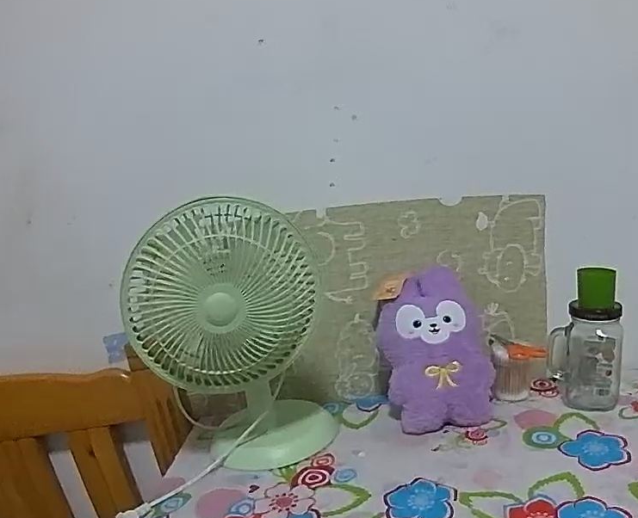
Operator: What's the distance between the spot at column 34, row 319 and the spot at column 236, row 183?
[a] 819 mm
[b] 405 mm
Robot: b
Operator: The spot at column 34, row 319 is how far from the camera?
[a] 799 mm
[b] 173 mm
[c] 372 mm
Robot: a
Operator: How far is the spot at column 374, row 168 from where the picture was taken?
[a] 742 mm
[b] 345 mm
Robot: a
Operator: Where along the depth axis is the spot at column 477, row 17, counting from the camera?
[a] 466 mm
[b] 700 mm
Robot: b
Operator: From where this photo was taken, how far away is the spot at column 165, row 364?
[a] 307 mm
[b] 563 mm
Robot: b
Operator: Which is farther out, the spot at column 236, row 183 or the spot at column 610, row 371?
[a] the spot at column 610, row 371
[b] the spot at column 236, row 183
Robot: b
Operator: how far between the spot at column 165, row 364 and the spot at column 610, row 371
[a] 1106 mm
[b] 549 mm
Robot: b
